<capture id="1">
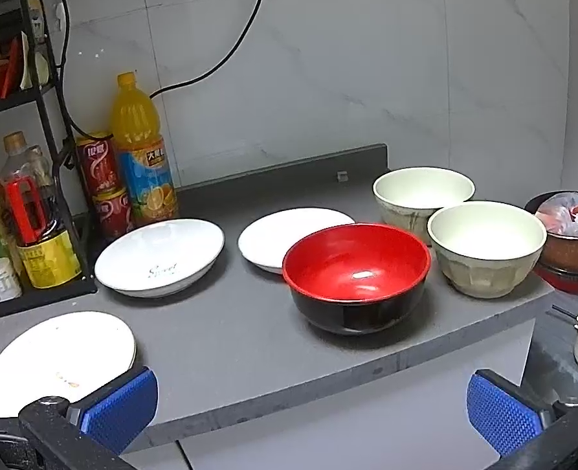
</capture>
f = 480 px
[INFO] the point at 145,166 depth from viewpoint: 75 centimetres.
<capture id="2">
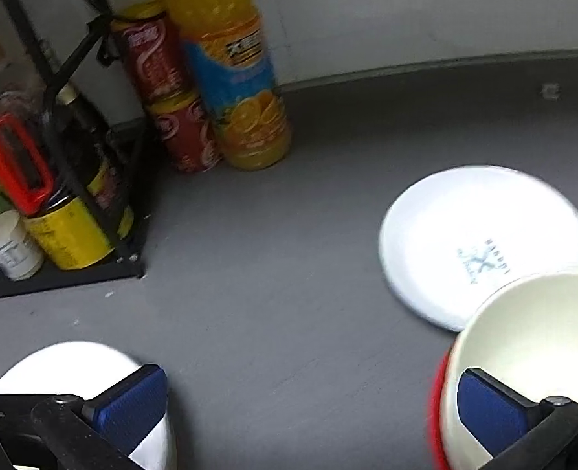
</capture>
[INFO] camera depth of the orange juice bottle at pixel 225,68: 42 centimetres.
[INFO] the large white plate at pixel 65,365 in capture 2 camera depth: 36 centimetres.
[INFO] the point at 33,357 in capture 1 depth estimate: 53 centimetres.
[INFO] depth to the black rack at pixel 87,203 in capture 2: 38 centimetres.
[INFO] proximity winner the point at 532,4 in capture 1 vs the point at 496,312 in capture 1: The point at 496,312 in capture 1.
